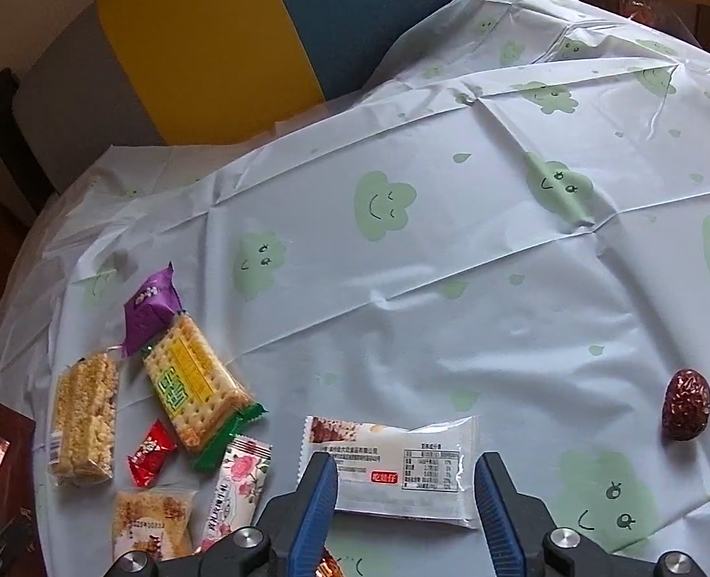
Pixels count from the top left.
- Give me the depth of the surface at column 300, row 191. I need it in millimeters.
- Around 309 mm.
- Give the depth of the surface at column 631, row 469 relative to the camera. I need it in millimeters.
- Around 126 mm.
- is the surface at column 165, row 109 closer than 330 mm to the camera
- No.
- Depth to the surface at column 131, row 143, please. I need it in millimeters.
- Around 794 mm.
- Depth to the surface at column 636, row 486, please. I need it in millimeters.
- Around 121 mm.
